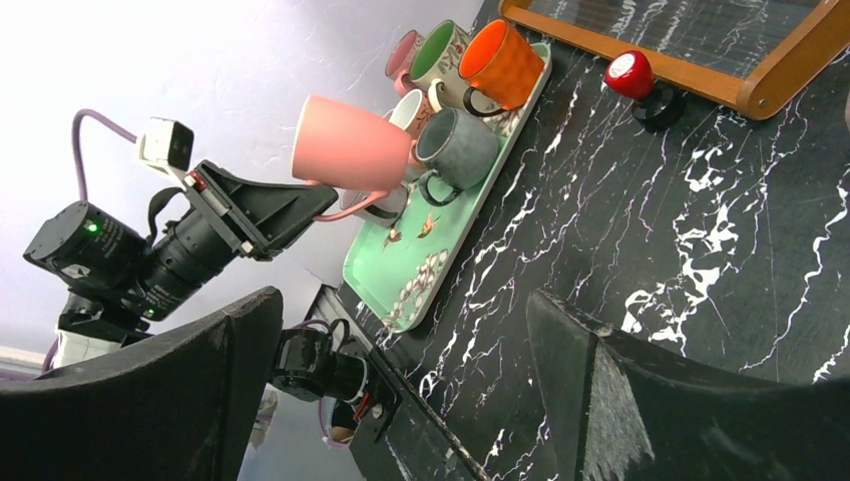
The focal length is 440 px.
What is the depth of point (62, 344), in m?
0.397
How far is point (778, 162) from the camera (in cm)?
31.3
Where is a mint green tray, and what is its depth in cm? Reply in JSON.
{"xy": [399, 258], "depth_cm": 69.4}
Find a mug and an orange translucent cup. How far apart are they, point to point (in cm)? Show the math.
Mug: at (352, 147), depth ≈ 39.4 cm
Orange translucent cup: at (500, 69), depth ≈ 54.1 cm
Offset across the image ≈ 20.7 cm
Depth offset = 54.1 − 39.4 = 14.7 cm
Distance = √(offset across the image² + depth offset²) = √(20.7² + 14.7²) = 25.4 cm
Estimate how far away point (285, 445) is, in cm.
76.5
